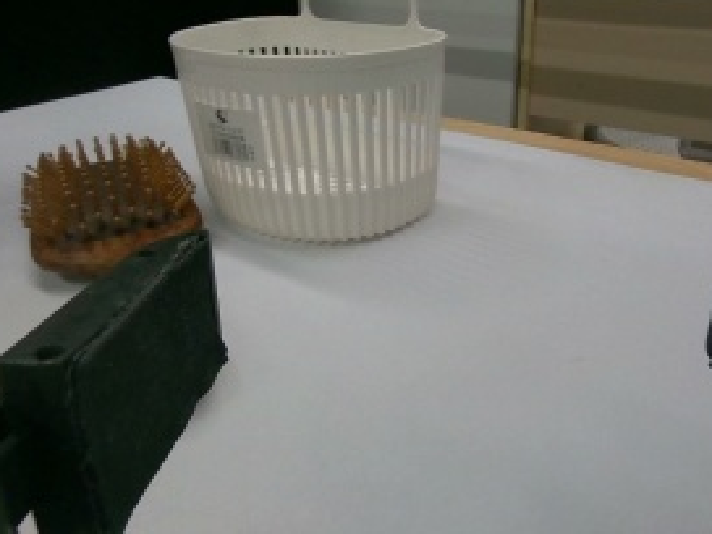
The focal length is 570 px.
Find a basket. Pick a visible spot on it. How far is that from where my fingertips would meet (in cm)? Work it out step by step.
Where the fingertips would meet: pixel (460, 252), depth: about 11.2 cm
Basket: pixel (312, 129), depth: about 27.9 cm
Forward = object depth - fingertip depth = 27.9 - 11.2 = 16.7 cm
Right of the fingertips: about -5.9 cm
Down from the fingertips: about -5.0 cm
Total distance = sqrt(forward^2 + right^2 + down^2) = sqrt(16.7^2 + (-5.9)^2 + (-5.0)^2) = 18.4 cm
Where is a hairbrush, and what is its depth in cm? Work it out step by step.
Position in the image: (108, 202)
Edge pixels: (30, 232), (181, 167)
Apparent size = sqrt((181 - 30)^2 + (232 - 167)^2) = 164 px
True size: about 8.1 cm
Depth = focal length * true size / apparent size = 570 * 8.1 / 164 = 28.2 cm
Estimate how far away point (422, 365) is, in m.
0.22
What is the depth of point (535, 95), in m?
1.52
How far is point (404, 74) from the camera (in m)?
0.28
